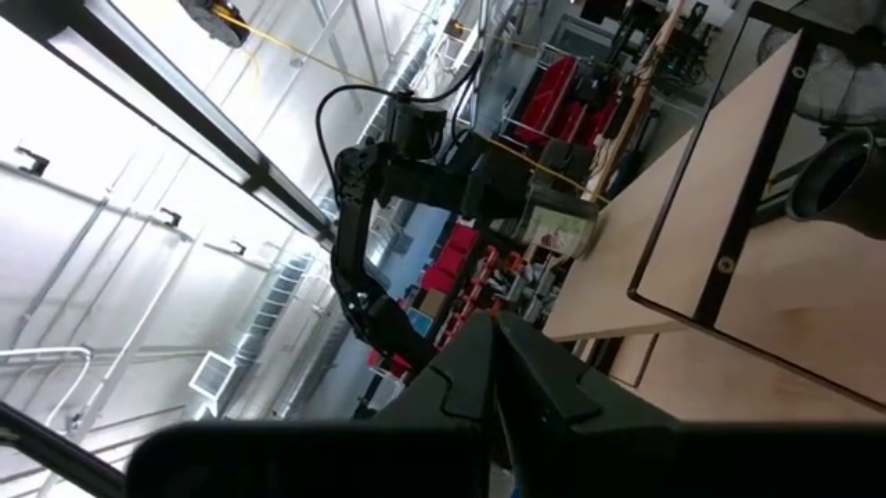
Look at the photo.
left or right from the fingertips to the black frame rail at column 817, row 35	right
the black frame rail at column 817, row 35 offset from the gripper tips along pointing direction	19.8 centimeters
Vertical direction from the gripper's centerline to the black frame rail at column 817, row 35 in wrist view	up
